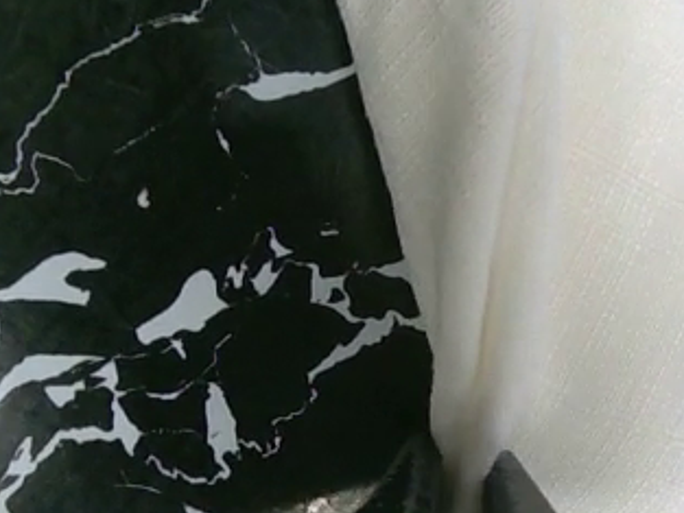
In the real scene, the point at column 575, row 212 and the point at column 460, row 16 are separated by 3.7 cm, point to point.
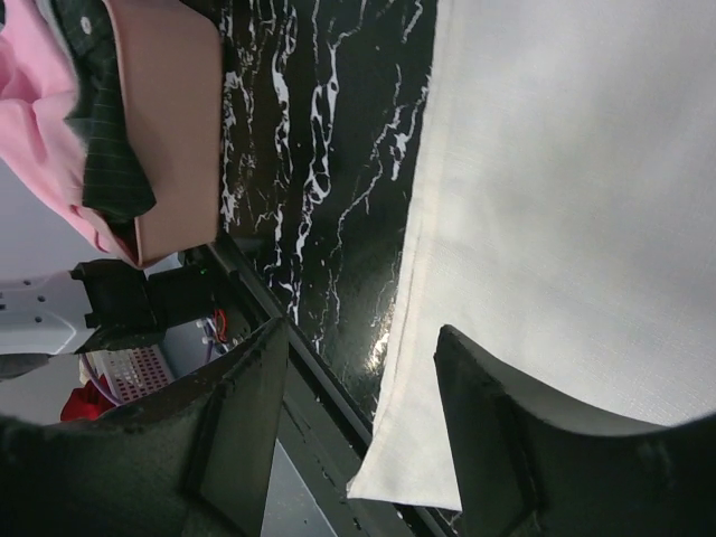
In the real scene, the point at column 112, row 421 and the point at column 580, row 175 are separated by 16.7 cm, point to point.
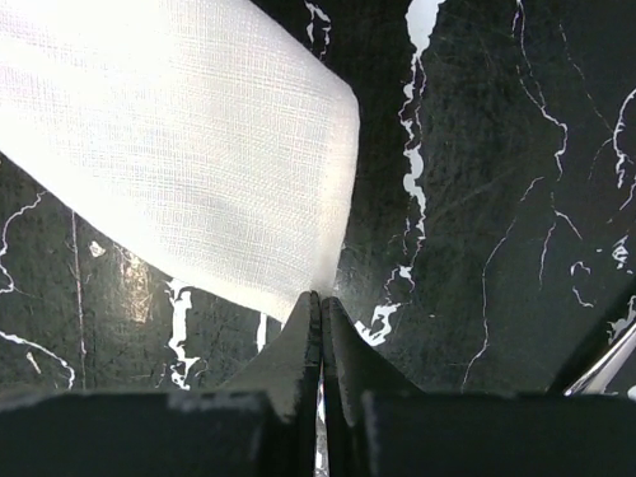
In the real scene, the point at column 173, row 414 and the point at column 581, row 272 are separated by 20.7 cm, point to point.
